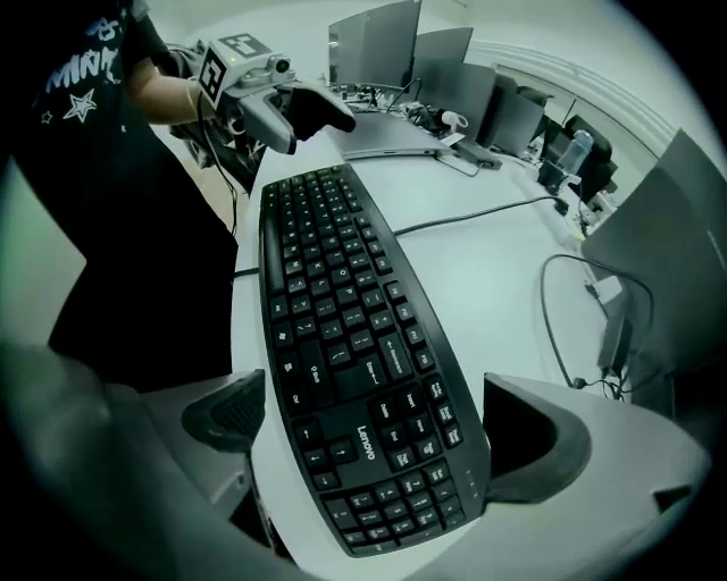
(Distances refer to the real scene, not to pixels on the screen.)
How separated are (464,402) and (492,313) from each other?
0.10 meters

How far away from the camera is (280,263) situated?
15.5 centimetres

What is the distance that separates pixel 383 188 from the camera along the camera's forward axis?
9.82 inches

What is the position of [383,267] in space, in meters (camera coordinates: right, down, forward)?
(0.016, -0.020, 0.153)

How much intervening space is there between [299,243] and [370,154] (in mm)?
261

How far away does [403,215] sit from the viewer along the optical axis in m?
0.22

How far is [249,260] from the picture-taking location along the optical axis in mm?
184

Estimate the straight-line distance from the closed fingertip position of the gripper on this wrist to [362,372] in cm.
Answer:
1.3

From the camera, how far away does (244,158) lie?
1.389ft

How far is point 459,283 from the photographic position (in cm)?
17.9

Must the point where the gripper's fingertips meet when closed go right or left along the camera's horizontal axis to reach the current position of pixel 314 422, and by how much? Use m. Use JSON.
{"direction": "left", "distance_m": 0.029}

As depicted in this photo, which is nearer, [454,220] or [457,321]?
[457,321]

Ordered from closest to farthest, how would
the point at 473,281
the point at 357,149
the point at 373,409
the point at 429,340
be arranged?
the point at 373,409
the point at 429,340
the point at 473,281
the point at 357,149

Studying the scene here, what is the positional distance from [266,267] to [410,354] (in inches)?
6.01

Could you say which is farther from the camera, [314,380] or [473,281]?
[473,281]

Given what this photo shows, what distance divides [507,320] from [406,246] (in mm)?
146

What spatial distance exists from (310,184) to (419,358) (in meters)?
0.24

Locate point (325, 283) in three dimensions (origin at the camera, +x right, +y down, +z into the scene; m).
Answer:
(-0.034, -0.005, 0.146)

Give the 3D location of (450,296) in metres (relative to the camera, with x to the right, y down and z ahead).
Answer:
(0.091, 0.008, 0.172)

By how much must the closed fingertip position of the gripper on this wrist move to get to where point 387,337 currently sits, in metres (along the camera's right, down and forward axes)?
(0.024, -0.016, 0.021)

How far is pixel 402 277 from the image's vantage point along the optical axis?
0.15 meters

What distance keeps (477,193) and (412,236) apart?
0.20m

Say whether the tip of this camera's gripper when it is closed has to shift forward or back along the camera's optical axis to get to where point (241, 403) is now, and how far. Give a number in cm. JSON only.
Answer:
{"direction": "back", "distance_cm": 5.5}

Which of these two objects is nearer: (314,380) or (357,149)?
(314,380)

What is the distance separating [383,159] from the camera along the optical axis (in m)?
0.30

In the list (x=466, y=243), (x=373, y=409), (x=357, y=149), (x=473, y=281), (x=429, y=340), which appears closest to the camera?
(x=373, y=409)

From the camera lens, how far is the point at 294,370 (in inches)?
4.57
